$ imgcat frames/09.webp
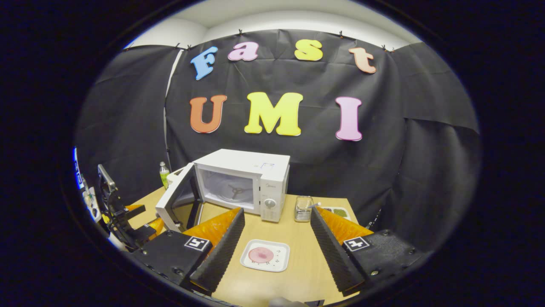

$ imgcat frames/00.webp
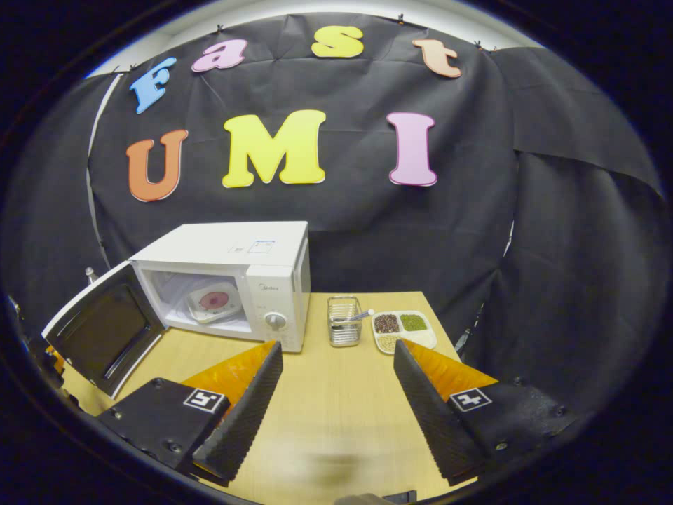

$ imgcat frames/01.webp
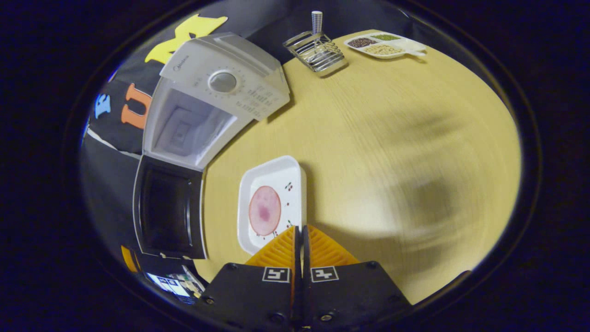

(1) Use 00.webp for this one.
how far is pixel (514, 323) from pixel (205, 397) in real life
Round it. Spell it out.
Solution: one hundred three centimetres
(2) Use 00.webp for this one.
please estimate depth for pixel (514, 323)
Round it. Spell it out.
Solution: sixty-six centimetres
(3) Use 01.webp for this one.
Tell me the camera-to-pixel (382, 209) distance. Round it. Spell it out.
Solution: thirteen centimetres
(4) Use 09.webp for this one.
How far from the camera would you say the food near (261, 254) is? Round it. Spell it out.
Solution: thirty-six centimetres
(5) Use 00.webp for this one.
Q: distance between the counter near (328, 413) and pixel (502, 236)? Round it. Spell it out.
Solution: ninety-three centimetres
